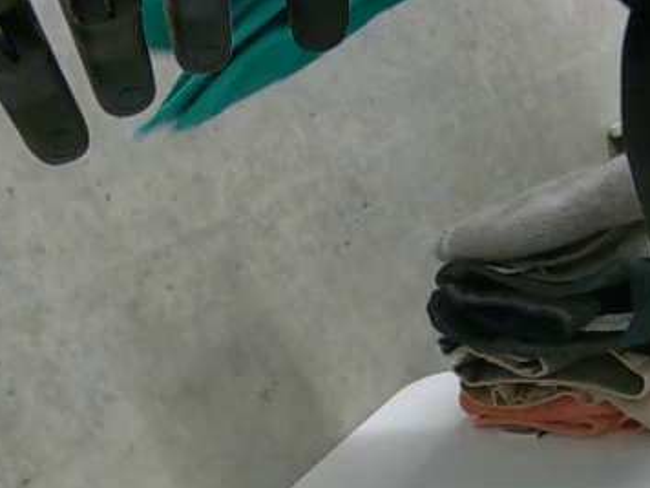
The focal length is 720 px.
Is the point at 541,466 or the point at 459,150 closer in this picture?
the point at 541,466

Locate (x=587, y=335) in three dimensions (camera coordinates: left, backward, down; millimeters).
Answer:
(-198, -533, 69)

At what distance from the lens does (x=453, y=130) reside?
4.011ft

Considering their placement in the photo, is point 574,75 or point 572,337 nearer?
point 572,337

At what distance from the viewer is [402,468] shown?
69.8 centimetres

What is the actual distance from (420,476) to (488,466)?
0.075 meters

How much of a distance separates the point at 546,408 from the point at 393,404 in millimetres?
332

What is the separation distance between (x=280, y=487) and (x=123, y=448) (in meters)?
0.198

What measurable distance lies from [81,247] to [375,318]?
416 mm

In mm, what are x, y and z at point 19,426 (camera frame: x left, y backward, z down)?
(266, -613, 159)

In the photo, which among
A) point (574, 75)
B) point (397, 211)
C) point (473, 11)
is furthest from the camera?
point (574, 75)

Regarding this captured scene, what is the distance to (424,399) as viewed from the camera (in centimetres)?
87.5

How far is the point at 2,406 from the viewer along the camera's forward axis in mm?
608

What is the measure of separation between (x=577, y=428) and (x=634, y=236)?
165 mm

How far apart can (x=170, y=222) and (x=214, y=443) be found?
24.1 cm

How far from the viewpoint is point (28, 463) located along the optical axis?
609 millimetres

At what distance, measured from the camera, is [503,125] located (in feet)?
4.407

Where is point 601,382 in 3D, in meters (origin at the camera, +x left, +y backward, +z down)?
(-0.213, -0.539, 0.107)

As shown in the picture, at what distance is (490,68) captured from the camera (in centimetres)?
135.9

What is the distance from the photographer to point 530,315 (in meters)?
0.555

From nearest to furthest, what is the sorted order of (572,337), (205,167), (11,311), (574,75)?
(572,337) → (11,311) → (205,167) → (574,75)

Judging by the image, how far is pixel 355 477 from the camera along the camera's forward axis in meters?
0.733
